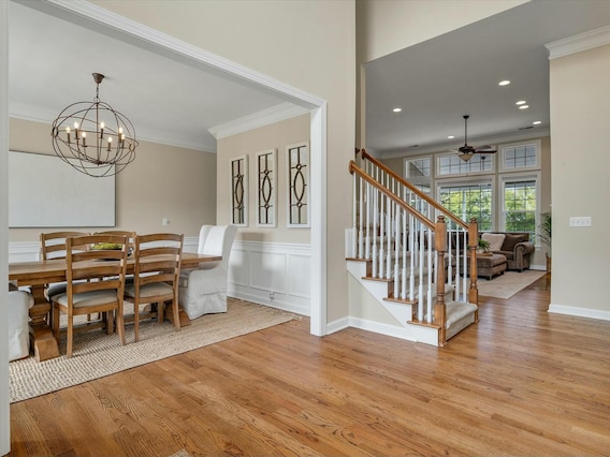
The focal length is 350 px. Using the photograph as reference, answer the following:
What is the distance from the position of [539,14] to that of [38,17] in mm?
4372

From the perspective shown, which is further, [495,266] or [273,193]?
[495,266]

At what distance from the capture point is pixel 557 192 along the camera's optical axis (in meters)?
3.94

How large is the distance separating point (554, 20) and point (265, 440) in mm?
4443

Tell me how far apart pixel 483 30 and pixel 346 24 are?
142 cm

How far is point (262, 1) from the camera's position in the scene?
2.70 meters

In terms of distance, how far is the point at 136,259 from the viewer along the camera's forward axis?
10.2 ft

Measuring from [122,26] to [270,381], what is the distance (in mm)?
2308

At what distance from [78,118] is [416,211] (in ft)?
16.5

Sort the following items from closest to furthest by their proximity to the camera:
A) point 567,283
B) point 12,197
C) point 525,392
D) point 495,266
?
point 525,392, point 567,283, point 12,197, point 495,266

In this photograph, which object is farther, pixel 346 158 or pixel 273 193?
pixel 273 193

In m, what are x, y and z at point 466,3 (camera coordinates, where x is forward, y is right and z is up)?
(3.38, 1.59, 2.21)

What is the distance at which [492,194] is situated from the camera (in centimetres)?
839

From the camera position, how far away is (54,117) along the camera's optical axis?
5.03 meters

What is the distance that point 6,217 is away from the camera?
1.54 metres

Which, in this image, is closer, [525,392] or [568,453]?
[568,453]

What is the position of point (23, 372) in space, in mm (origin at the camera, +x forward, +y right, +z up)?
(2486, -2007, -1029)

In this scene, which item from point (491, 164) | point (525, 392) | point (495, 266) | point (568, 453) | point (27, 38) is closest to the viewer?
point (568, 453)

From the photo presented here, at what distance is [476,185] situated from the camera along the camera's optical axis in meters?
8.66

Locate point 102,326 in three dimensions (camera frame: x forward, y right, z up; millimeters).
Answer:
(3248, -1888, -917)

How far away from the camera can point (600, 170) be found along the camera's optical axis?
12.1 feet

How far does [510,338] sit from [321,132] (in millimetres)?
2534

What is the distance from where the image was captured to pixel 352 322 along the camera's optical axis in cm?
351
